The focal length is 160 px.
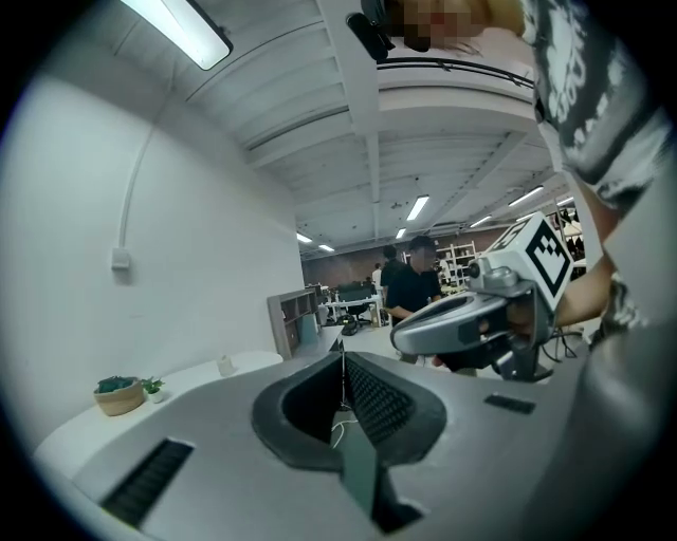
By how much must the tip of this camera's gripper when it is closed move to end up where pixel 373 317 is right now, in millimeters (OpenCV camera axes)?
(865, 1157, 3841)

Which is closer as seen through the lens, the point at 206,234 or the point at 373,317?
the point at 206,234

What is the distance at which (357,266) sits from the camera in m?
4.844

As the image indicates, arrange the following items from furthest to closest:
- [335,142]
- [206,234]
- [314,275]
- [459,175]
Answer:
1. [314,275]
2. [459,175]
3. [335,142]
4. [206,234]

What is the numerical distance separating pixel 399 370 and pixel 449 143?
2760mm

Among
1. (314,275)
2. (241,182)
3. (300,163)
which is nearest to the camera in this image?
(241,182)

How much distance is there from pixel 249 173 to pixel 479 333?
200.3cm

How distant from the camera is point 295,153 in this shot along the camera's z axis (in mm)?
1633

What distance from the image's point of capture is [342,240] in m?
5.115

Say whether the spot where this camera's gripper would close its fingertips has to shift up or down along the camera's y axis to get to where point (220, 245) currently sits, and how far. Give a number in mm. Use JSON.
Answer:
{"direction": "up", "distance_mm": 240}

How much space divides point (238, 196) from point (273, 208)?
574 millimetres

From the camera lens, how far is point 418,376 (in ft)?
0.211

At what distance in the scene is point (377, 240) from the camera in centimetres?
486.2

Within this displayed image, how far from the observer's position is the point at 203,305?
0.820 metres

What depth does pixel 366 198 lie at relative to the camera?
120.82 inches

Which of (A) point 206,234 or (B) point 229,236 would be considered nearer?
(A) point 206,234

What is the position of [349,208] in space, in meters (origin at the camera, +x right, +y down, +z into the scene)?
(0.218, -1.389, 3.432)

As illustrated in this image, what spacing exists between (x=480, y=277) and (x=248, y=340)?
1431mm

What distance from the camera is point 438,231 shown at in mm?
4707

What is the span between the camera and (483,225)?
14.891ft

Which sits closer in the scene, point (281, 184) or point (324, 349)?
point (324, 349)

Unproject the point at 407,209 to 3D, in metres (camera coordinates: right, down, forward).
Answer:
(1.831, -1.645, 3.965)

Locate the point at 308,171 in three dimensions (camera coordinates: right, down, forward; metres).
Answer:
(-0.448, -1.409, 2.035)

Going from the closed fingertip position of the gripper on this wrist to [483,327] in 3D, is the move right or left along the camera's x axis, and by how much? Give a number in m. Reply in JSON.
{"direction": "right", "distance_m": 0.114}

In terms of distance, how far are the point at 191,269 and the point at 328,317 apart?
429.6 cm

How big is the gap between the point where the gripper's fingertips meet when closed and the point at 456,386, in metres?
0.073

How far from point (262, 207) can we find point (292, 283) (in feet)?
3.227
